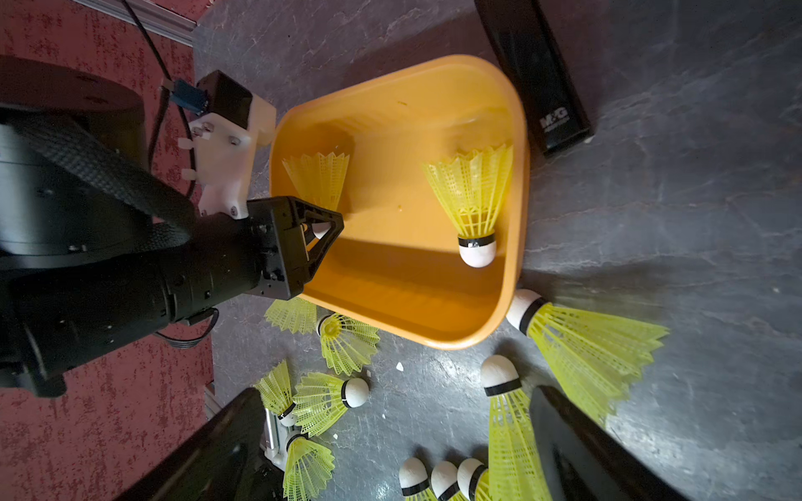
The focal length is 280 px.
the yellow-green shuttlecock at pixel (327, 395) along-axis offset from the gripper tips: 5.8 inches
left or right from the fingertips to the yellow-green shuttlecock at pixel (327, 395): Left
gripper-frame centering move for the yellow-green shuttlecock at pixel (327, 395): Left 3.1 inches, then down 7.5 inches
